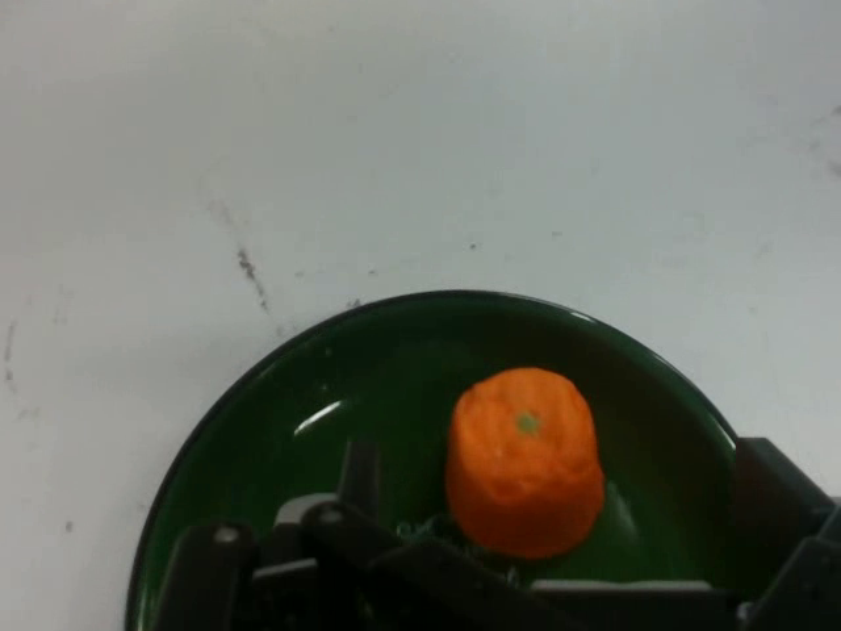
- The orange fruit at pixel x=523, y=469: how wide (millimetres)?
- 52 millimetres
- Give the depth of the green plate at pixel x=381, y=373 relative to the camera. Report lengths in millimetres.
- 324 millimetres
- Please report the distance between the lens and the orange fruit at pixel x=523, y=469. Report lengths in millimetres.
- 262 millimetres
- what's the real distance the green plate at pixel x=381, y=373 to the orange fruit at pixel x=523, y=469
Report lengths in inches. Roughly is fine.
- 3 inches
